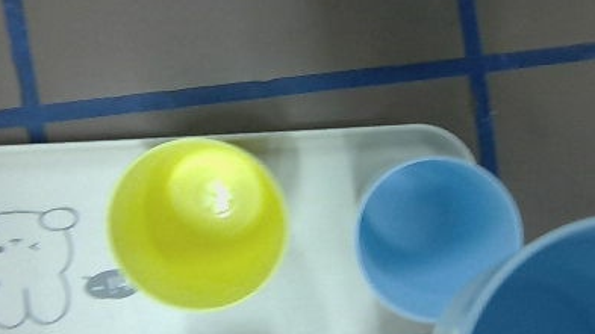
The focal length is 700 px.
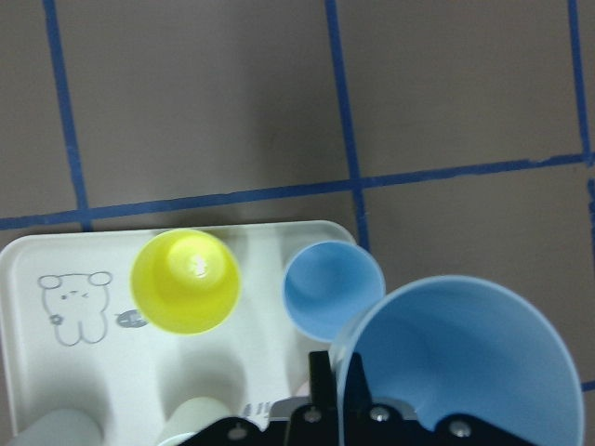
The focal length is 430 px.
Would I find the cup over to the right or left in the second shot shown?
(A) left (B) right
(A) left
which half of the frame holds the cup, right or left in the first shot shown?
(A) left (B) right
(A) left
